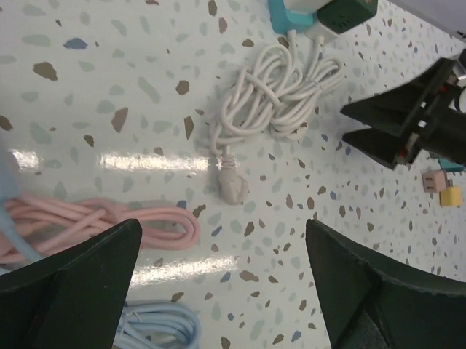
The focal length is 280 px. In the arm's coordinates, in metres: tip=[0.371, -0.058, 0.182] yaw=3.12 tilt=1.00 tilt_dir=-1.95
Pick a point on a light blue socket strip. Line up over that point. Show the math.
Light blue socket strip: pixel (285, 19)
Where the gripper would land: (151, 210)
Error right in the image: about 0.164 m
Error up in the image: about 0.247 m
Image right, in the arm's axes = (cos(yaw), sin(yaw)) = (cos(3.12), sin(3.12)) = (-1.000, 0.022)
Image up, in the arm's axes = (-sin(yaw), cos(yaw)) = (-0.022, -1.000)
Move = error right * image right + error up * image up = 0.164 * (-1.000, 0.022) + 0.247 * (-0.022, -1.000) = (-0.169, -0.243) m
Target = tip + move = (0.371, -0.058) + (-0.169, -0.243) = (0.202, -0.301) m
Distance to move = sqrt((-0.169)^2 + (-0.243)^2) = 0.296 m
Lined up already (within 0.02 m)? 0.296 >= 0.02, so no
